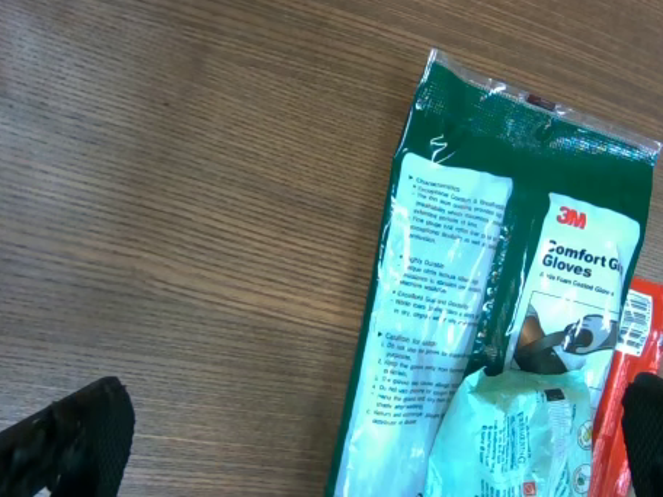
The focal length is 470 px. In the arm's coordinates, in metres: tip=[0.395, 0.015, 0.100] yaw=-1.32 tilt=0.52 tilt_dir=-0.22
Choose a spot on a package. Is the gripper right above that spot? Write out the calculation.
Package: pixel (521, 178)
Going straight down, the gripper lands at: (311, 315)
Offset right in the image ≈ 0.091 m
Offset up in the image ≈ 0.062 m
Image right, in the arm's axes = (cos(yaw), sin(yaw)) = (cos(-1.32), sin(-1.32)) = (0.248, -0.969)
Image up, in the arm's axes = (-sin(yaw), cos(yaw)) = (0.969, 0.248)
Move = offset right · image right + offset up · image up = 0.091 · (0.248, -0.969) + 0.062 · (0.969, 0.248) = (0.083, -0.073) m
Goal = tip + move = (0.395, 0.015) + (0.083, -0.073) = (0.478, -0.058) m
Distance to move = √(0.083² + (-0.073)²) = 0.111 m
Lined up (within 0.02 m)? 0.111 ≥ 0.02, so no
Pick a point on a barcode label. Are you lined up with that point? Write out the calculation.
Barcode label: pixel (637, 305)
Going straight down, the gripper lands at: (311, 315)
Offset right in the image ≈ 0.163 m
Offset up in the image ≈ 0.001 m
Image right, in the arm's axes = (cos(yaw), sin(yaw)) = (cos(-1.32), sin(-1.32)) = (0.248, -0.969)
Image up, in the arm's axes = (-sin(yaw), cos(yaw)) = (0.969, 0.248)
Move = offset right · image right + offset up · image up = 0.163 · (0.248, -0.969) + 0.001 · (0.969, 0.248) = (0.041, -0.158) m
Goal = tip + move = (0.395, 0.015) + (0.041, -0.158) = (0.436, -0.143) m
Distance to move = √(0.041² + (-0.158)²) = 0.163 m
Lined up (within 0.02 m)? 0.163 ≥ 0.02, so no
